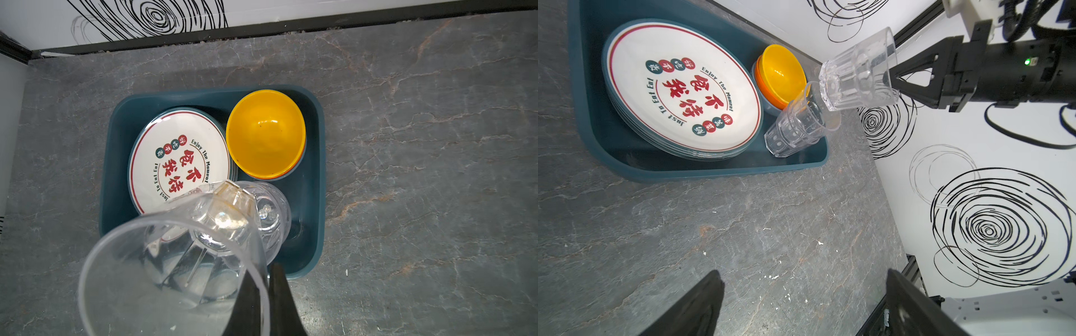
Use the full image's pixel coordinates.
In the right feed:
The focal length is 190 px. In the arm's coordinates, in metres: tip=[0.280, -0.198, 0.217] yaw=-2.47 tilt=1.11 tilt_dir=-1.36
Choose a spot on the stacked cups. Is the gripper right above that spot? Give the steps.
Stacked cups: pixel (797, 127)
Where the gripper would land: (688, 276)
Error right in the image ≈ 0.093 m
Error up in the image ≈ 0.208 m
Image right, in the arm's axes = (cos(yaw), sin(yaw)) = (cos(-2.47), sin(-2.47)) = (-0.783, -0.622)
Image up, in the arm's axes = (-sin(yaw), cos(yaw)) = (0.622, -0.783)
Move = error right · image right + error up · image up = 0.093 · (-0.783, -0.622) + 0.208 · (0.622, -0.783) = (0.057, -0.221) m
New position = tip + move = (0.280, -0.198) + (0.057, -0.221) = (0.337, -0.419) m
Length of the move = √(0.057² + (-0.221)²) = 0.228 m
Lined up (within 0.02 m)? 0.228 ≥ 0.02, so no
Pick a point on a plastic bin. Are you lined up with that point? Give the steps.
Plastic bin: pixel (611, 163)
Where the gripper would land: (688, 276)
Error right in the image ≈ -0.099 m
Error up in the image ≈ 0.084 m
Image right, in the arm's axes = (cos(yaw), sin(yaw)) = (cos(-2.47), sin(-2.47)) = (-0.783, -0.622)
Image up, in the arm's axes = (-sin(yaw), cos(yaw)) = (0.622, -0.783)
Move = error right · image right + error up · image up = -0.099 · (-0.783, -0.622) + 0.084 · (0.622, -0.783) = (0.130, -0.004) m
New position = tip + move = (0.280, -0.198) + (0.130, -0.004) = (0.410, -0.202) m
Length of the move = √(0.130² + (-0.004)²) = 0.130 m
Lined up (within 0.02 m)? 0.130 ≥ 0.02, so no
